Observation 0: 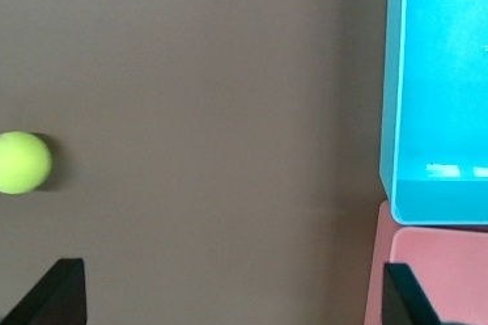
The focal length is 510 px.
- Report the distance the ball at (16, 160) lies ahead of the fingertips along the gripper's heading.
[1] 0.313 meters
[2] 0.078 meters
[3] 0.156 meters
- 1
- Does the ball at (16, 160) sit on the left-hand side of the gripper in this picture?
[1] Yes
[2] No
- 1
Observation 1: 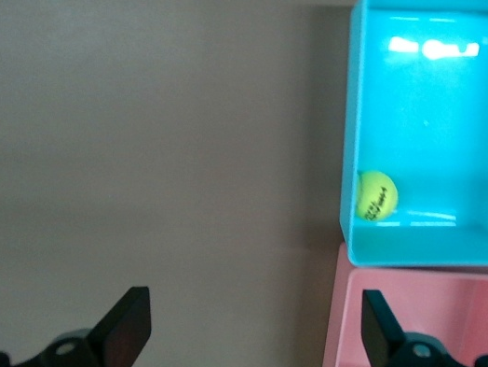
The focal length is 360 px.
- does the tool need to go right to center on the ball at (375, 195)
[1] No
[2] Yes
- 2
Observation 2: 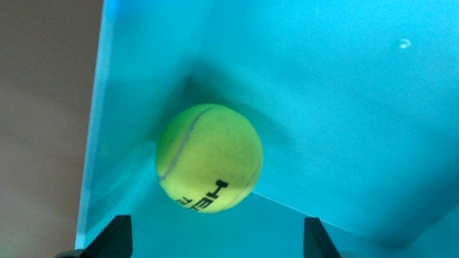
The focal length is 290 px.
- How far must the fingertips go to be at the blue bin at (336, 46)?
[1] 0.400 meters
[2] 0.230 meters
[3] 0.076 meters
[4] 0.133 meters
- 4
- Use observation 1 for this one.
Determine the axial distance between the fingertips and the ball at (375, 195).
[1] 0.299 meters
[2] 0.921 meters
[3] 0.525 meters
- 1
